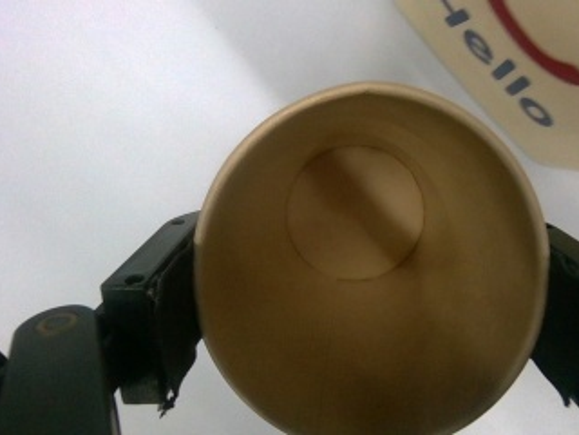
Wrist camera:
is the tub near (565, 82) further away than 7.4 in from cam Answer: nope
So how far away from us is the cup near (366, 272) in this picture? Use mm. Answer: The cup near (366, 272) sits about 165 mm away.
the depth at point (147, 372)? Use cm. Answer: Estimated at 7.2 cm.
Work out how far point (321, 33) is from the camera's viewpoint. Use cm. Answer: The camera is 19.0 cm from point (321, 33).
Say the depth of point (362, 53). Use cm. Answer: About 18.9 cm.
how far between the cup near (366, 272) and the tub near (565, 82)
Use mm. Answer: Straight line: 97 mm.
